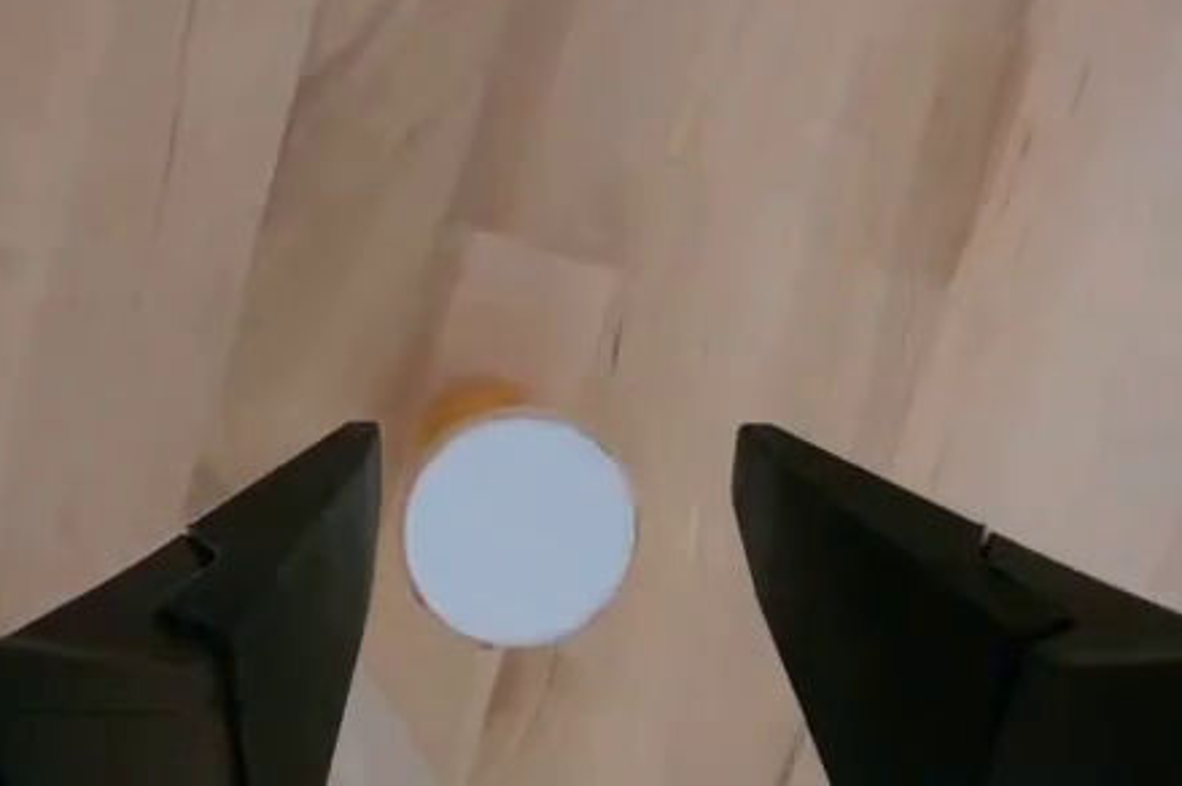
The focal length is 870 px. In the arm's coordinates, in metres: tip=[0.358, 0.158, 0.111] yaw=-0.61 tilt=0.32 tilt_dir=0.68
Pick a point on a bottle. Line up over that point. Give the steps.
Bottle: at (520, 528)
Where the gripper would land: (487, 356)
Gap right in the picture: about 0.000 m
Gap up in the picture: about -0.026 m
Picture right, in the arm's axes = (cos(yaw), sin(yaw)) = (cos(-0.61), sin(-0.61)) = (0.820, -0.573)
Picture up, in the arm's axes = (-sin(yaw), cos(yaw)) = (0.573, 0.820)
Move = gap right * picture right + gap up * picture up = 0.000 * (0.820, -0.573) + (-0.026) * (0.573, 0.820) = (-0.015, -0.021) m
New position = tip + move = (0.358, 0.158) + (-0.015, -0.021) = (0.343, 0.137) m
Length of the move = sqrt((-0.015)^2 + (-0.021)^2) = 0.026 m
Lined up to begin with (within 0.02 m)? 0.026 >= 0.02, so no
